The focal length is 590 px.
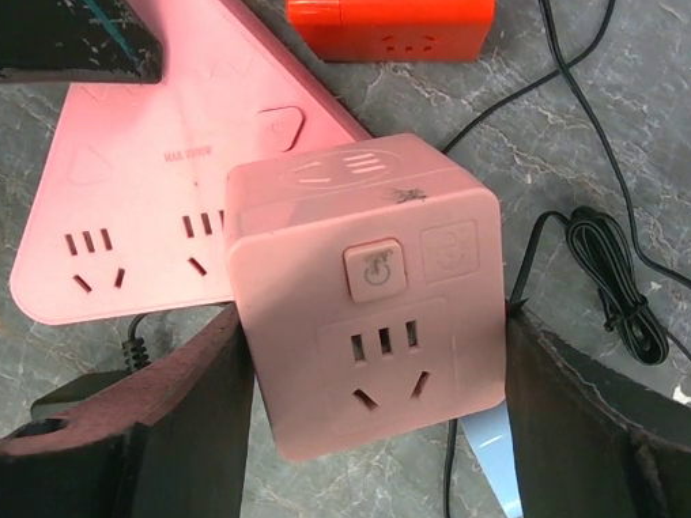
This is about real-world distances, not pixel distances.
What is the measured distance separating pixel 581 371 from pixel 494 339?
3.9cm

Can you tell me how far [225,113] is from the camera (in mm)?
188

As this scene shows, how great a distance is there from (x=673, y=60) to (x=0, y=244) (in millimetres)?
271

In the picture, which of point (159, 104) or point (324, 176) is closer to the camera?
point (324, 176)

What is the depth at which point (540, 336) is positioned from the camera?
0.377 ft

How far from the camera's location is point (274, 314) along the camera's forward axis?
0.123 meters

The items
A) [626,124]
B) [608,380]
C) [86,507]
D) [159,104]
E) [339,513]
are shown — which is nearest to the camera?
[86,507]

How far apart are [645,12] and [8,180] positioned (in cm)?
25.3

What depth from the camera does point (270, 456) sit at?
0.802 feet

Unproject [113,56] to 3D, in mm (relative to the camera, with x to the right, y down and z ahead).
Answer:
(-65, -57, 170)

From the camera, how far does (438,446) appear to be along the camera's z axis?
0.236 meters

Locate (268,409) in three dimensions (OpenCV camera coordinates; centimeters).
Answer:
(-1.7, 3.3, 13.1)

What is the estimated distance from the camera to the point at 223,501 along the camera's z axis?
11.3 cm

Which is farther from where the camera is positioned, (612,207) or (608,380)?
(612,207)

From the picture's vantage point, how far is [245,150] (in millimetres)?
192

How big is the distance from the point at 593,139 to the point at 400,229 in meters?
0.129

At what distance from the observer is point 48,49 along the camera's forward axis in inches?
6.16

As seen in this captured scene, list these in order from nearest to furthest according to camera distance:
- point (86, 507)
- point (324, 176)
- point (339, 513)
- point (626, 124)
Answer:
point (86, 507) → point (324, 176) → point (626, 124) → point (339, 513)

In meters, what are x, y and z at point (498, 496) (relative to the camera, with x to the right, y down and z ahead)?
(0.055, 0.085, 0.208)

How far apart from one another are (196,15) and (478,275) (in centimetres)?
11.9

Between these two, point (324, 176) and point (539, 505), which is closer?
point (539, 505)

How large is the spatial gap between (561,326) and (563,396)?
136 millimetres

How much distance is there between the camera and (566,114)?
0.213m
